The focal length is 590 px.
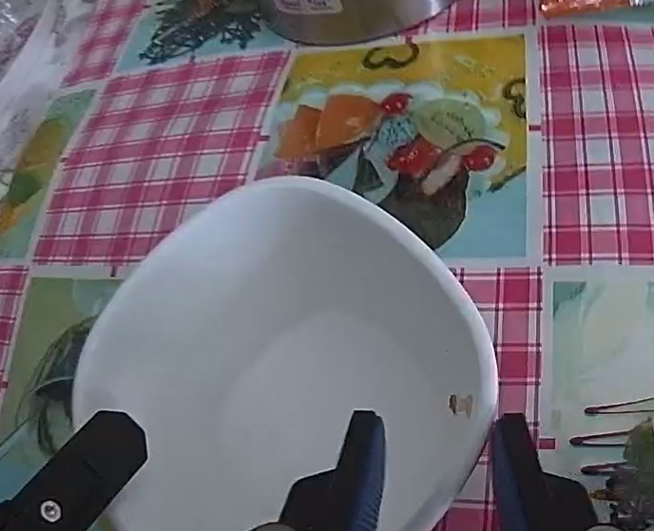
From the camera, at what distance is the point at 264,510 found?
6.27 inches

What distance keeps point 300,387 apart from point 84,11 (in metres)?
0.36

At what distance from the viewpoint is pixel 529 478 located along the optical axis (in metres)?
0.09

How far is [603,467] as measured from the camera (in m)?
0.16

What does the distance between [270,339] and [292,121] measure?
4.74 inches

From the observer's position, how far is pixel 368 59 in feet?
0.87

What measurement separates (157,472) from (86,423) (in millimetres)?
26

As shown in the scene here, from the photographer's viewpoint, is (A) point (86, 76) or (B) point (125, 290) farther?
(A) point (86, 76)

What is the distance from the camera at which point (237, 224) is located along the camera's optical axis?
0.17 metres

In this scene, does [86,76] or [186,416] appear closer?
[186,416]

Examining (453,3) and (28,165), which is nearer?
(453,3)

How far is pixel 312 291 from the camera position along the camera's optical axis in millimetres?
168

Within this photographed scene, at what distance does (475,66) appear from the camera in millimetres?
243

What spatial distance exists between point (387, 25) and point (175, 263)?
0.16m

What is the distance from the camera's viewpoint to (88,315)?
0.827ft

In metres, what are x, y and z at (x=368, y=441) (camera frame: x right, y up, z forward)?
(0.007, -0.033, 0.105)

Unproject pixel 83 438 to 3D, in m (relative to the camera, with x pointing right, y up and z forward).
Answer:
(-0.066, -0.044, 0.140)

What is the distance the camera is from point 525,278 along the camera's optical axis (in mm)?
194

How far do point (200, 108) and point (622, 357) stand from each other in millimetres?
226

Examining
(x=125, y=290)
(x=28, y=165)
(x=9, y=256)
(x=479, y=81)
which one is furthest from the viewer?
(x=28, y=165)

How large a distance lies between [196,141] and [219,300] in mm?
126

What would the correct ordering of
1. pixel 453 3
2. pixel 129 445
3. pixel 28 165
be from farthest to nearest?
pixel 28 165 → pixel 453 3 → pixel 129 445

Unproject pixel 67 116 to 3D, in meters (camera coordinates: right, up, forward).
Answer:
(-0.163, 0.090, 0.326)
